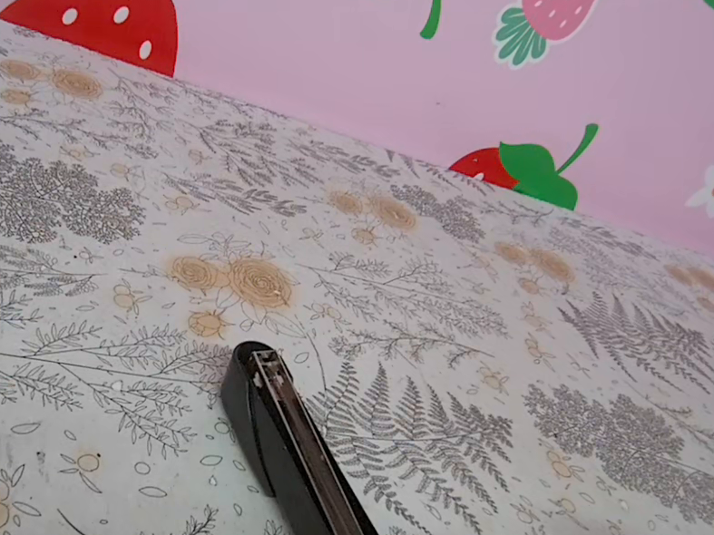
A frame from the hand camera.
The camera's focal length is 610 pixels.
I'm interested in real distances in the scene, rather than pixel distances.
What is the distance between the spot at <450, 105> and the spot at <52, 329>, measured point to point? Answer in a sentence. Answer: The estimated distance from the spot at <52, 329> to the spot at <450, 105> is 46.3cm.
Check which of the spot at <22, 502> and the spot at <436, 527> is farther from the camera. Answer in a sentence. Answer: From the camera's viewpoint, the farther of the spot at <22, 502> and the spot at <436, 527> is the spot at <436, 527>.
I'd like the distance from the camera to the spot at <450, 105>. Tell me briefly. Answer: The spot at <450, 105> lies at roughly 63.5cm from the camera.
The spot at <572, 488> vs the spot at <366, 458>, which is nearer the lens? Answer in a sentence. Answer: Comparing the spot at <572, 488> and the spot at <366, 458>, the smaller distance from the camera belongs to the spot at <366, 458>.
